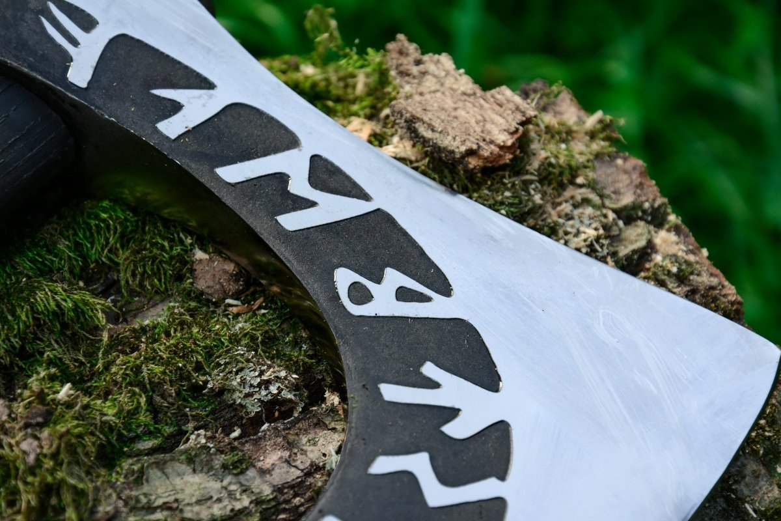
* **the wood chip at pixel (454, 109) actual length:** 3 centimeters
